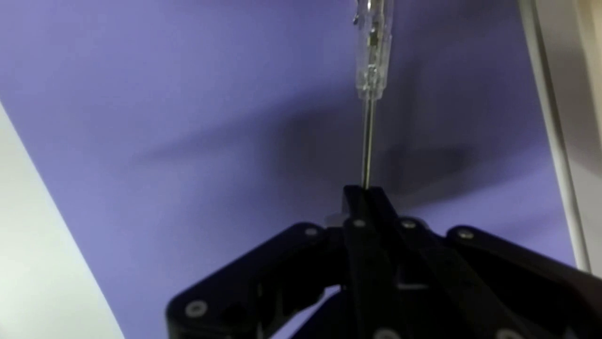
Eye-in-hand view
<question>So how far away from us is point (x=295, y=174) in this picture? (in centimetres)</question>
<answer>18.3 centimetres</answer>
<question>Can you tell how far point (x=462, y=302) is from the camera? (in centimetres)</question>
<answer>8.1 centimetres</answer>
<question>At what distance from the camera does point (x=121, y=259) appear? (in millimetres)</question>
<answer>187 millimetres</answer>
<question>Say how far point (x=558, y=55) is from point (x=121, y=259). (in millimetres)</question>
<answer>251 millimetres</answer>
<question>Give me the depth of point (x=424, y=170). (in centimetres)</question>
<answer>18.5 centimetres</answer>
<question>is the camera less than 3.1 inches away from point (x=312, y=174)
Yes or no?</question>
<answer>no</answer>
